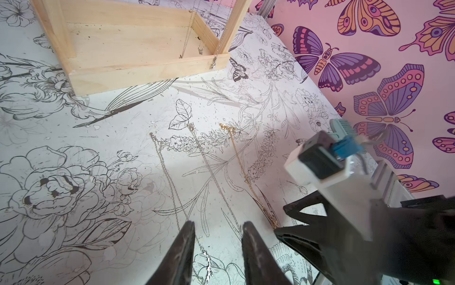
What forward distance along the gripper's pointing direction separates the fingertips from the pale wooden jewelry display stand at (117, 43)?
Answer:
About 27.6 centimetres.
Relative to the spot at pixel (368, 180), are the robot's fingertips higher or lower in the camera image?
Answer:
Lower.
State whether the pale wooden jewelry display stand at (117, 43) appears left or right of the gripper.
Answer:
Left.
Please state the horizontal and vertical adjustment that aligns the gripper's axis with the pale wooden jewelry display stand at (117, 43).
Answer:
Left by 18.8 centimetres / up by 10.4 centimetres.
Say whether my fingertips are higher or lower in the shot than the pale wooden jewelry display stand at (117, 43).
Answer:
Lower.
